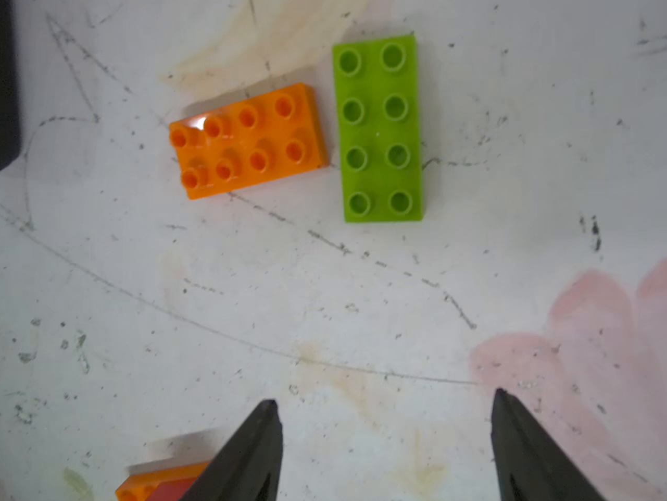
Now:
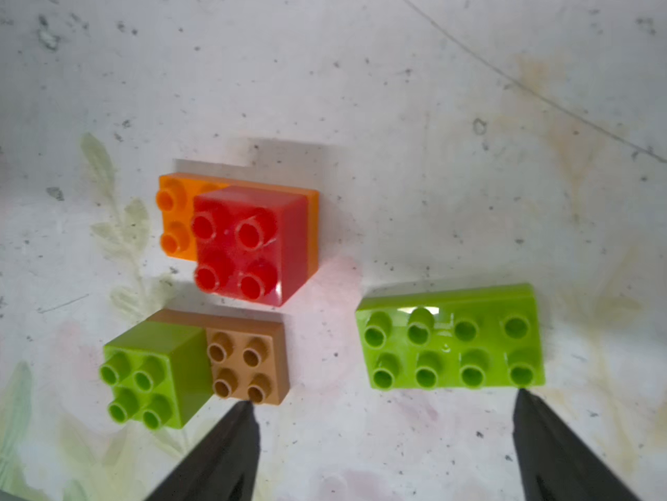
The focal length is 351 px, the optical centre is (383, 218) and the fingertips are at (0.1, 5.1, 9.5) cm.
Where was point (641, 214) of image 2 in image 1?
[409, 410]
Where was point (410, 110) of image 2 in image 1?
[250, 393]
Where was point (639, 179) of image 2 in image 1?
[396, 391]
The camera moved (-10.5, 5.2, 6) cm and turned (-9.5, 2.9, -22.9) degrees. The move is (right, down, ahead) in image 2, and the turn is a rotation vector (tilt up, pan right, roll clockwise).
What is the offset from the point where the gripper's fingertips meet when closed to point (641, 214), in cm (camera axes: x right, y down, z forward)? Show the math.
Same point in image 1: (409, 410)
Lens distortion: small
Corrected for the turn = (409, 410) rotated by (9.5, -2.9, 22.9) degrees = (330, 334)
Disparity in x = 330 - 641 = -311 px
Pixels from centre = 330 - 383 = -53 px
Depth = (focal length * move right - pixels from centre * move ahead) / disparity = (351 * (-10.5) - (-53) * 6) / (-311) = (-3685.5 - (-318)) / (-311) = -3367.5 / (-311) = 10.8 cm
Right of the camera = (x - centre x) * depth / focal length = (641 - 383) * 10.8 / 351 = 7.9 cm
Down from the camera = (y - centre y) * depth / focal length = (214 - 218) * 10.8 / 351 = -0.1 cm
Offset = (right, down, depth) - fingertips = (7.9, -0.1, 10.8) - (0.1, 5.1, 9.5) = (7.8, -5.2, 1.3) cm
Between the fingers? no
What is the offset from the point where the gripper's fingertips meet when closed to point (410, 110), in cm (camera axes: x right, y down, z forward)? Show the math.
Same point in image 1: (250, 393)
Lens distortion: small
Corrected for the turn = (250, 393) rotated by (9.5, -2.9, 22.9) degrees = (192, 265)
Disparity in x = 192 - 410 = -218 px
Pixels from centre = 192 - 383 = -191 px
Depth = (focal length * move right - pixels from centre * move ahead) / disparity = (351 * (-10.5) - (-191) * 6) / (-218) = (-3685.5 - (-1146)) / (-218) = -2539.5 / (-218) = 11.6 cm
Right of the camera ≈ 0.9 cm
Down from the camera ≈ -3.4 cm
Offset = (right, down, depth) - fingertips = (0.9, -3.4, 11.6) - (0.1, 5.1, 9.5) = (0.8, -8.5, 2.1) cm
Between the fingers? no
